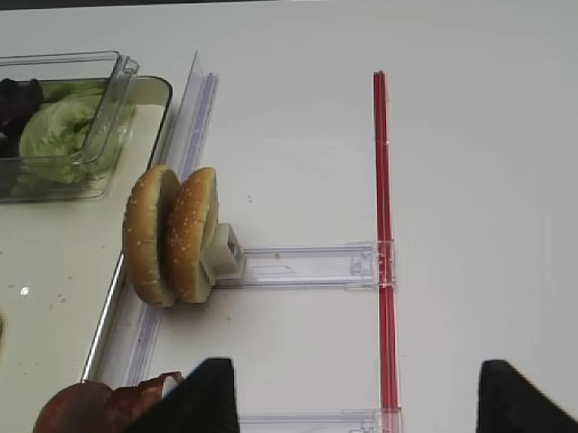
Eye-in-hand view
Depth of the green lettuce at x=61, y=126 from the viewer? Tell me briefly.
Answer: Seen from the camera, the green lettuce at x=61, y=126 lies at a depth of 18.5 inches.
